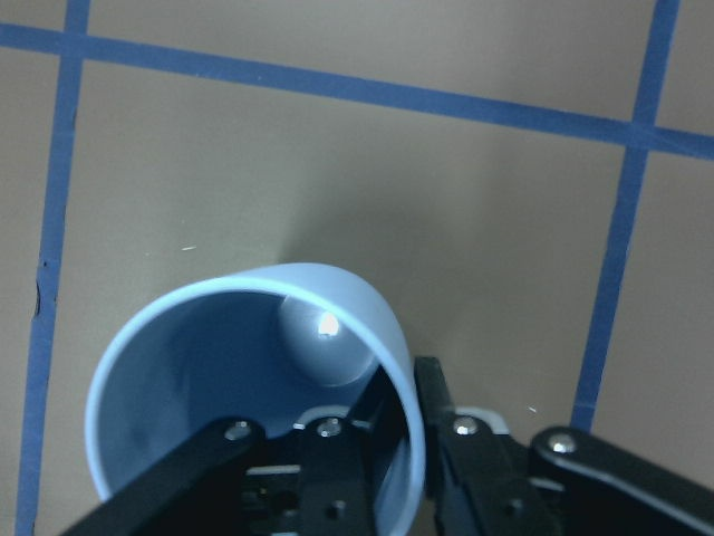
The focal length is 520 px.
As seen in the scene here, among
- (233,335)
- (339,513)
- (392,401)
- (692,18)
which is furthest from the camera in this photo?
(692,18)

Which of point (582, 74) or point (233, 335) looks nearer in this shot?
point (233, 335)

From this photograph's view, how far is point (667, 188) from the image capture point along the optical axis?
0.720ft

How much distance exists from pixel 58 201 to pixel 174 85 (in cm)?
7.2

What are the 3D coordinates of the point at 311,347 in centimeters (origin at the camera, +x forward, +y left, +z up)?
(21.9, 2.3, -3.4)

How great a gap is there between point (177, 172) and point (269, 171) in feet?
0.130

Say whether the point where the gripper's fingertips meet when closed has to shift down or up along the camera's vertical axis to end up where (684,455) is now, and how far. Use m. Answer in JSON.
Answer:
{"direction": "down", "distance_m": 0.046}

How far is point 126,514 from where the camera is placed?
0.282 feet

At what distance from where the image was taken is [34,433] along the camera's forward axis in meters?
0.238

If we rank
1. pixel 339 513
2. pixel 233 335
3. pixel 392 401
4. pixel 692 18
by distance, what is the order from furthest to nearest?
1. pixel 692 18
2. pixel 233 335
3. pixel 392 401
4. pixel 339 513

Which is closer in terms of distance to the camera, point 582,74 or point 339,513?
point 339,513

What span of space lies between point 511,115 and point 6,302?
0.772 feet

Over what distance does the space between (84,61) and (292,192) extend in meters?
0.104

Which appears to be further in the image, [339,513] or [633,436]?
[633,436]

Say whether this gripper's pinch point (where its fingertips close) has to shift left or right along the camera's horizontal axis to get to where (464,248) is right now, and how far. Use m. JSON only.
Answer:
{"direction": "right", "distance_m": 0.031}

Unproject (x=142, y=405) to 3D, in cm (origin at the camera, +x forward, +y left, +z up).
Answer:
(14.1, 6.0, -3.8)

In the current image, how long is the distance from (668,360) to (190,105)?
23.4 centimetres

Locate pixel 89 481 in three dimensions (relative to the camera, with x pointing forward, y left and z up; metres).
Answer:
(0.240, 0.128, -0.099)

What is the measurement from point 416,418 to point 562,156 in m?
0.146

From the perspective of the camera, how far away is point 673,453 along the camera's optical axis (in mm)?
232

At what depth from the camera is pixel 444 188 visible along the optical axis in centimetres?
22.1

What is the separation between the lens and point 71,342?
23.3 cm

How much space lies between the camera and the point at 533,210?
222 mm

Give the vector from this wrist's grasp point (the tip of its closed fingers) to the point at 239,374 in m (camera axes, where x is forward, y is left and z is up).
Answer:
(0.027, 0.057, 0.000)

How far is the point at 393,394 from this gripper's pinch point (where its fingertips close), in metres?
0.026

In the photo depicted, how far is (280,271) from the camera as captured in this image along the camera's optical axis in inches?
6.74

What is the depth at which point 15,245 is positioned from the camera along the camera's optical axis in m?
0.229
